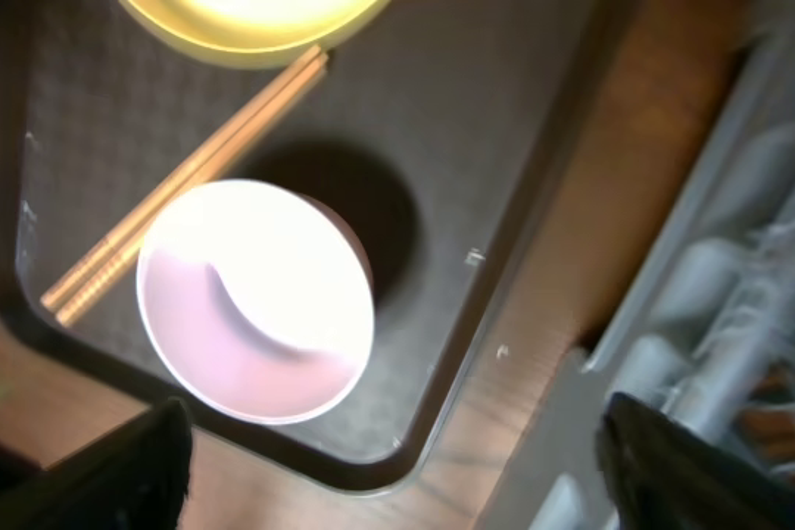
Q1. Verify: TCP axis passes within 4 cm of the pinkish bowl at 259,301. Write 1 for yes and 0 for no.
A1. 0

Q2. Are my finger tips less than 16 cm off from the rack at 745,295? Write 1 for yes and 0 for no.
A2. 1

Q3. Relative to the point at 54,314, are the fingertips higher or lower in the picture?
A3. lower

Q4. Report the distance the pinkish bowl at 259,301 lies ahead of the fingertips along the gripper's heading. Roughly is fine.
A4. 17 cm

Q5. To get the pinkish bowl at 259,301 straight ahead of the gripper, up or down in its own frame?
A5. down

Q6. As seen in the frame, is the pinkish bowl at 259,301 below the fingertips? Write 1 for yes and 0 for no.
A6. 0

